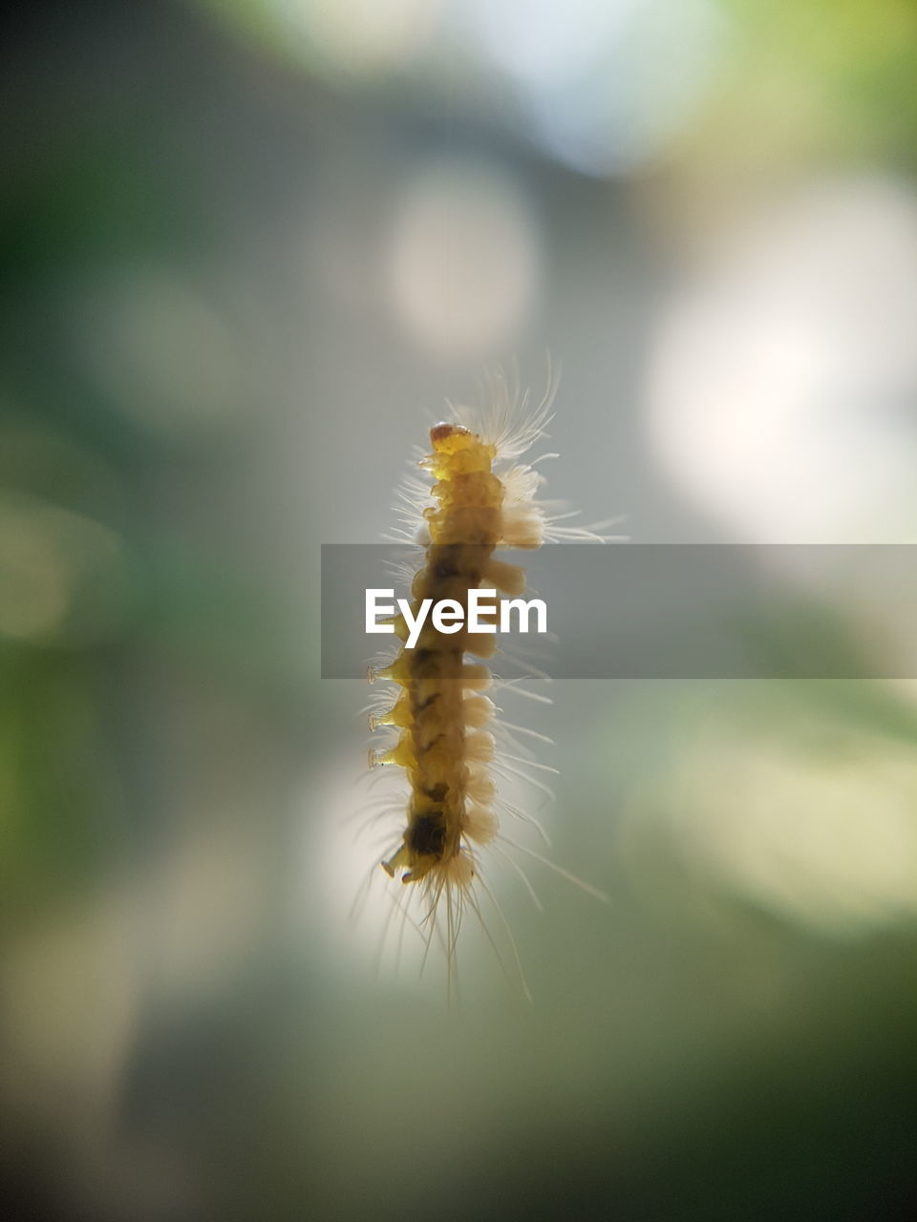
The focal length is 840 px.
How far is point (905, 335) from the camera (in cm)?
3.2
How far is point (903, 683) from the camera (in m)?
0.03
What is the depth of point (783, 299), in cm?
3.2
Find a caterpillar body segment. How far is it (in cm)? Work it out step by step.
Pixel: (443, 670)
Edge pixels: (448, 958), (497, 371)
Apparent size = √((497 − 448)² + (958 − 371)²) = 589 px
Real size ≈ 1.8 cm
Depth = focal length × real size / apparent size = 840 × 1.8 / 589 = 2.6 cm
